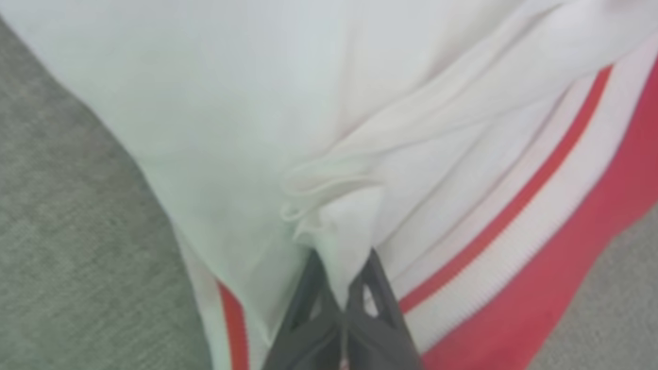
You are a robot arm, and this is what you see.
If I'm looking through this camera, how far away is the spot at pixel (438,49)? A rough figure will do. Write numbers in words. Eleven centimetres
Does the spot at pixel (343,193) or the spot at pixel (634,244) sit farther from the camera? The spot at pixel (634,244)
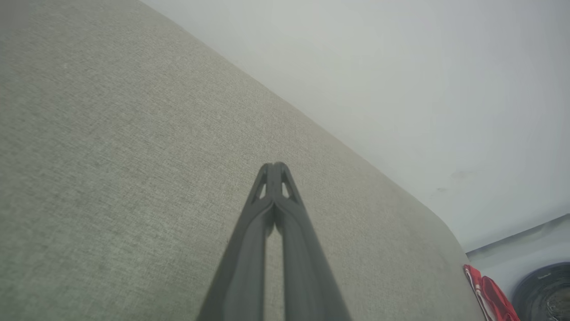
If I'm looking through this camera, how far away is the spot at pixel (428,190)? A rough figure will do. Write numbers in words. Eighty-one centimetres
Does the spot at pixel (347,26) or the spot at pixel (503,152) sit farther from the camera? The spot at pixel (503,152)
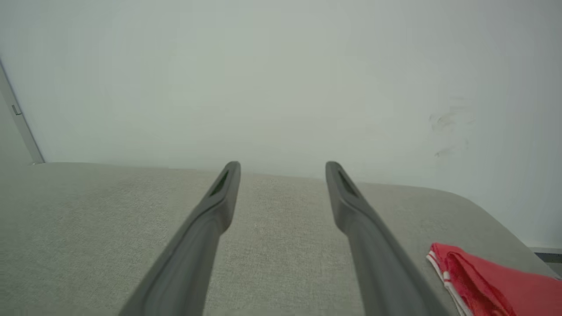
If I'm looking through this camera, how far away is the spot at pixel (254,37)? A rough figure will do. Write numbers in words. Fifty-four centimetres
Does the spot at pixel (400,219) or the spot at pixel (489,106) sit farther from the camera? The spot at pixel (489,106)
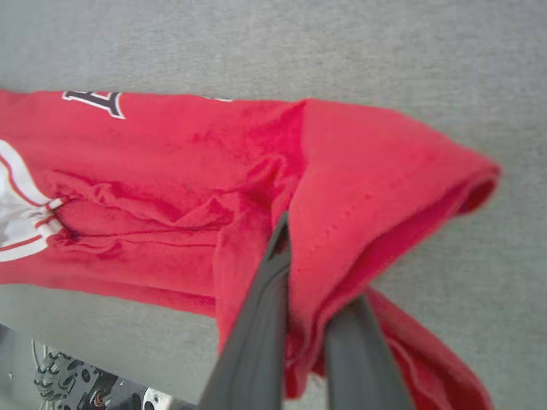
If I'm looking through this camera, how far away is the spot at pixel (9,278)? A rough figure will do. Write numbers in words. Twenty-six centimetres
Does the spot at pixel (522,183) or the spot at pixel (257,98) sit farther from the camera? The spot at pixel (257,98)
